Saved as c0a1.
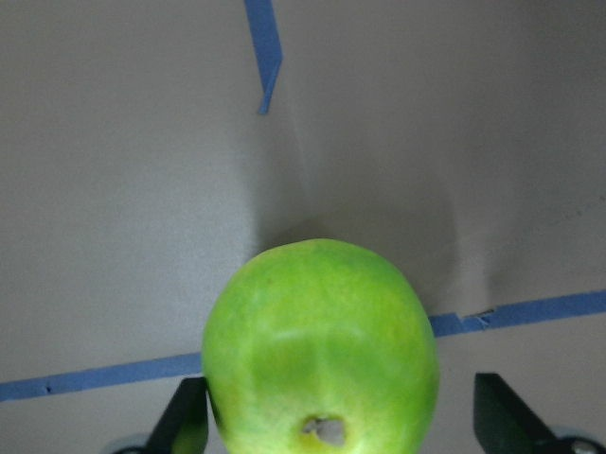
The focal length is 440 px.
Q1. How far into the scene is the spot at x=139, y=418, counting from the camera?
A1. 8.2in

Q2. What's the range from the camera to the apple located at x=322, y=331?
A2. 4.8in

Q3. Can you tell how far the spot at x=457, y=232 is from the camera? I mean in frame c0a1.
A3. 6.8in

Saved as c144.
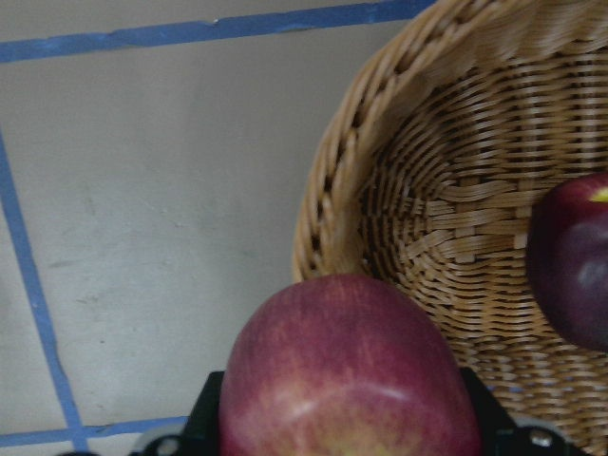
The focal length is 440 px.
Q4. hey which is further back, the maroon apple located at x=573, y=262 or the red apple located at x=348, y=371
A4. the maroon apple

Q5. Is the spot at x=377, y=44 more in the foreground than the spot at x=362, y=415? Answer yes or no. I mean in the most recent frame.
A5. no

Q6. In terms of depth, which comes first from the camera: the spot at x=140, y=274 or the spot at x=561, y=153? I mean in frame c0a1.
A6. the spot at x=561, y=153

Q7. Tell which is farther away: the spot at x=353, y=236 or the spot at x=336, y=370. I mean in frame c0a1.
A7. the spot at x=353, y=236

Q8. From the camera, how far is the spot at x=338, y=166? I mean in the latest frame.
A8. 7.1in

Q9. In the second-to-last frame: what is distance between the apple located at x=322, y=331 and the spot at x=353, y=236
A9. 2.5in

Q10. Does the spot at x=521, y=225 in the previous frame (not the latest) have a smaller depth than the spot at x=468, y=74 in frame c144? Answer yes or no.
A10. yes

